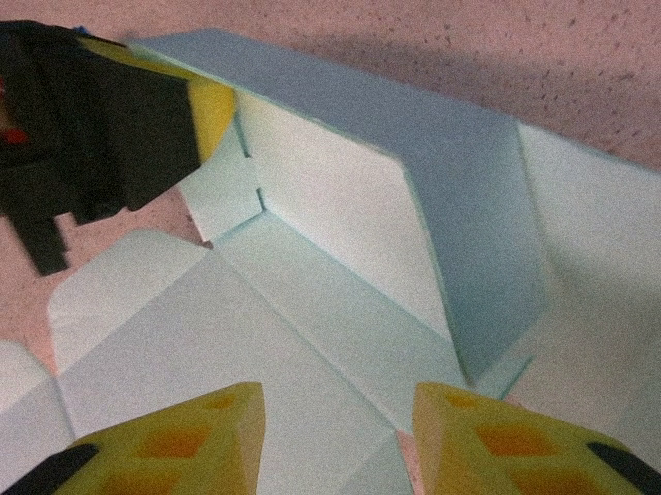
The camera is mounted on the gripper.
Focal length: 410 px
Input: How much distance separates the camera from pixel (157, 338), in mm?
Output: 200
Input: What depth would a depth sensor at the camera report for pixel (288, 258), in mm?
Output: 219
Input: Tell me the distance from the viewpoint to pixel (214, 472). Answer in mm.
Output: 60
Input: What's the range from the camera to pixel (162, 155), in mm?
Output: 163
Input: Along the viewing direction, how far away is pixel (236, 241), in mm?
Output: 231
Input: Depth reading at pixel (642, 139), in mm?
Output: 203
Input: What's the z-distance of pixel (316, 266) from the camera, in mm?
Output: 213
